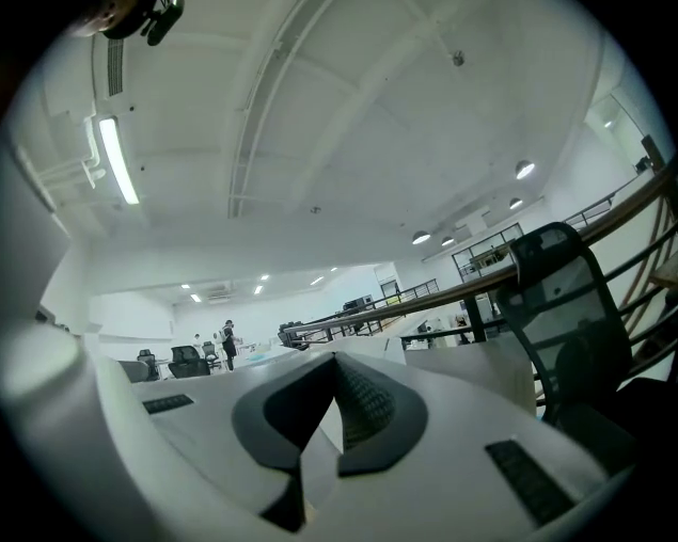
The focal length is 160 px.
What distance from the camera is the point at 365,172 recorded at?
107.32 inches

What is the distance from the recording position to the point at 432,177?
3110 mm

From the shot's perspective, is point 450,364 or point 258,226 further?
point 258,226

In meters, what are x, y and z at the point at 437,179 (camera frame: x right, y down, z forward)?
(2.339, -2.171, 3.182)

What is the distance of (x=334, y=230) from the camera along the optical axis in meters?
3.63

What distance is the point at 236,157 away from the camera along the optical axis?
5.111 ft

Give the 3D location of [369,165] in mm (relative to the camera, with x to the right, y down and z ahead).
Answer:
(567, -1924, 2609)

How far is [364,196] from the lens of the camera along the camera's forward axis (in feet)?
10.81

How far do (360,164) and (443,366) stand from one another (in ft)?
10.02

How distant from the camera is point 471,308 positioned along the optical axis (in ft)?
1.96

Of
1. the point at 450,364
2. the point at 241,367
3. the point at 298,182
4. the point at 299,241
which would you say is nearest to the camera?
the point at 450,364

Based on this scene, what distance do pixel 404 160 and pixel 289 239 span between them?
272.5cm

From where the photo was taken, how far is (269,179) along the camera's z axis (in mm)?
2211

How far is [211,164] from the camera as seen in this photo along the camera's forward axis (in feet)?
5.05

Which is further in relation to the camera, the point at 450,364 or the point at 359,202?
the point at 359,202

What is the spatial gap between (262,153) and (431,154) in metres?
3.07

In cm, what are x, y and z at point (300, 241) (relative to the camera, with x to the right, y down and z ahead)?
(-78.4, -59.9, 320.6)

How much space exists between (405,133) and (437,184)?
5.804 ft

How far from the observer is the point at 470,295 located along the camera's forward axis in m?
0.59

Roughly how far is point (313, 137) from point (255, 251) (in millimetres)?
2093

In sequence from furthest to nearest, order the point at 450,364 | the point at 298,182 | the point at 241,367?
the point at 298,182 > the point at 241,367 > the point at 450,364

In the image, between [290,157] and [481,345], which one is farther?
[290,157]

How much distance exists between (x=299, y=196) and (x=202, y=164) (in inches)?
64.23
